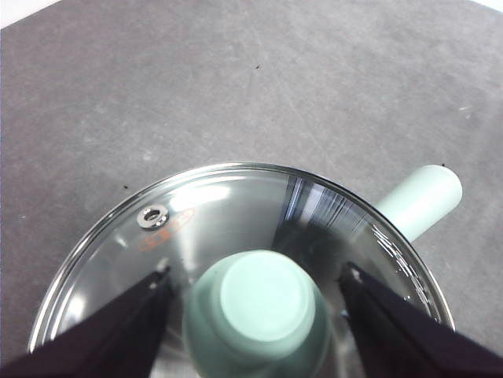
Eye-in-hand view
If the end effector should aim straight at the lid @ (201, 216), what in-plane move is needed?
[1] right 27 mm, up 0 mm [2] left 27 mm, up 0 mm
2
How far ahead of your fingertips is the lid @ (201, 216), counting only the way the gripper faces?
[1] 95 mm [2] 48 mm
2
